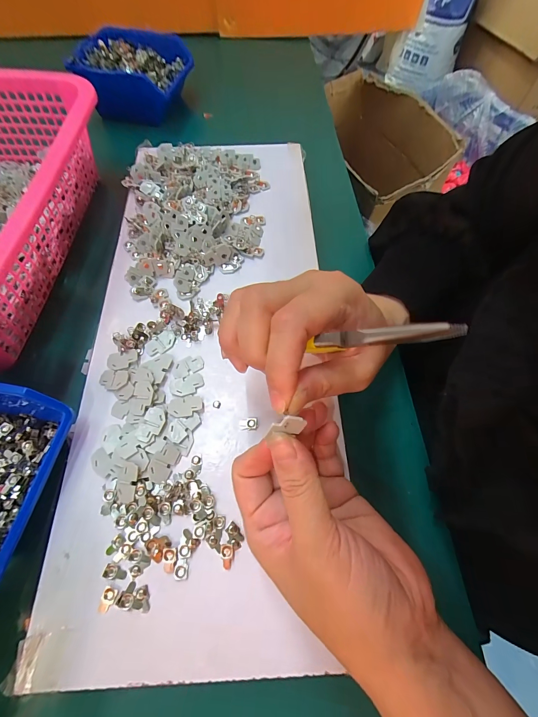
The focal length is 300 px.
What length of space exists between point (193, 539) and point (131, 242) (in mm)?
277

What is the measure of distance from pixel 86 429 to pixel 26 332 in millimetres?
122

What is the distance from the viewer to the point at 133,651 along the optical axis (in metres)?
0.172

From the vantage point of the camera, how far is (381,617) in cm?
12.6

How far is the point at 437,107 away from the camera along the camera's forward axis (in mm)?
1108

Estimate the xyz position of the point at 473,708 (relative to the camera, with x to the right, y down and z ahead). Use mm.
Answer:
(91, 155, 131)

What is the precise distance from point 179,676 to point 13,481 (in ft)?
0.550

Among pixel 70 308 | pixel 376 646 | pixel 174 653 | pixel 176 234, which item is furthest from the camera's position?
pixel 70 308

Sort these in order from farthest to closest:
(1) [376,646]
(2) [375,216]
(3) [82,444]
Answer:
(2) [375,216], (3) [82,444], (1) [376,646]

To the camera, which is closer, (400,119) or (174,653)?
(174,653)

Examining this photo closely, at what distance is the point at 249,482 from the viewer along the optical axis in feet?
0.550

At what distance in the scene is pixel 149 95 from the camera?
382 millimetres

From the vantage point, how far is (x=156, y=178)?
1.094 feet

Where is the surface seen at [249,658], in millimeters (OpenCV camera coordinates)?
(-11, 174, 172)

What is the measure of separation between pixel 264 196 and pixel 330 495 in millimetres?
314

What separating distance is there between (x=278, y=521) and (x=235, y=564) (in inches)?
2.43

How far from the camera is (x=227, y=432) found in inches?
9.00

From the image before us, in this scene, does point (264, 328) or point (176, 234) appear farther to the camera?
point (176, 234)

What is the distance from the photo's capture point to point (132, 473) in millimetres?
208

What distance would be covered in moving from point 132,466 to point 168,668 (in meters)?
0.115

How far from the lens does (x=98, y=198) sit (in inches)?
16.72

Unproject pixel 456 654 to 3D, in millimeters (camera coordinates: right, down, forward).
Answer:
(90, 142, 142)
